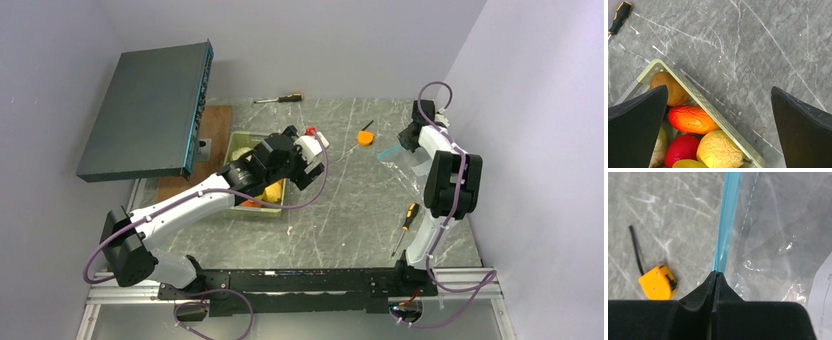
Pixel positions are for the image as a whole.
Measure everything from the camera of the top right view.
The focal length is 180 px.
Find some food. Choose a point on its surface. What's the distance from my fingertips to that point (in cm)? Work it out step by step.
Where the fingertips would meet: pixel (718, 90), depth ≈ 14.9 cm
Food: pixel (689, 119), depth ≈ 34.4 cm
Ahead = object depth - fingertip depth = 34.4 - 14.9 = 19.5 cm
Right of the fingertips ≈ -6.4 cm
Down from the fingertips ≈ 7.8 cm
Distance = √(ahead² + right² + down²) = √(19.5² + (-6.4)² + 7.8²) = 22.0 cm
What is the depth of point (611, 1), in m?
0.484
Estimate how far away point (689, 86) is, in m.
0.363
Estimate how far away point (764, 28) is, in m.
0.390
